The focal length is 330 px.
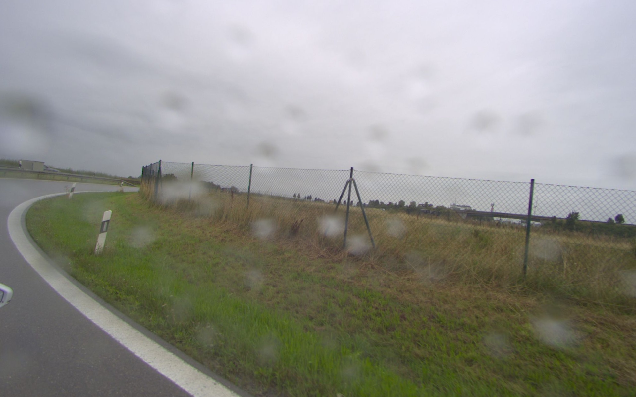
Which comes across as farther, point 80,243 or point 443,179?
point 80,243

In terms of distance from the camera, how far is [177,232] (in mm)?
9218

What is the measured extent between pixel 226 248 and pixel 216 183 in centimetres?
315

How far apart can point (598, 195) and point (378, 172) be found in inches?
136

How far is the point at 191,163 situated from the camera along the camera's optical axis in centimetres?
1154

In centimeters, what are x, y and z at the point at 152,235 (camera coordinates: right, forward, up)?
(-469, 919, -77)

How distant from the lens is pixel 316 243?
718 cm

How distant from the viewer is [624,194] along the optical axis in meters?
4.84

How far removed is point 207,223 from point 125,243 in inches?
85.6

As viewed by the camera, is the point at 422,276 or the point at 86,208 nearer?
the point at 422,276

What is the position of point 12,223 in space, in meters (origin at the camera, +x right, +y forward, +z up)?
(-8.10, 8.62, -0.42)

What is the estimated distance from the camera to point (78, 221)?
1071cm

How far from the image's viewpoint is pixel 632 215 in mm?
4776

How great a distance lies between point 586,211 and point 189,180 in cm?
1085

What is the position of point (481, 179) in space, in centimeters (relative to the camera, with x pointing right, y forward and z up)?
(278, 560, 46)

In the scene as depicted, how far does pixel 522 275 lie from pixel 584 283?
0.95 meters

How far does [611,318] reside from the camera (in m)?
4.61

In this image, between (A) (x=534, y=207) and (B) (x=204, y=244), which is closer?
(A) (x=534, y=207)

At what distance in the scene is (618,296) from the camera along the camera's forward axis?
4.90 meters

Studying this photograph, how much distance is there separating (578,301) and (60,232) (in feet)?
35.5

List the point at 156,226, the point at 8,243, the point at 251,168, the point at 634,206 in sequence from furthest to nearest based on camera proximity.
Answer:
the point at 156,226
the point at 251,168
the point at 8,243
the point at 634,206

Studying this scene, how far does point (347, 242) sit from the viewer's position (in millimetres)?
6858

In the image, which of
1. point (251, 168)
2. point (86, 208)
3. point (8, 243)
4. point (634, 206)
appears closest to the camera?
point (634, 206)
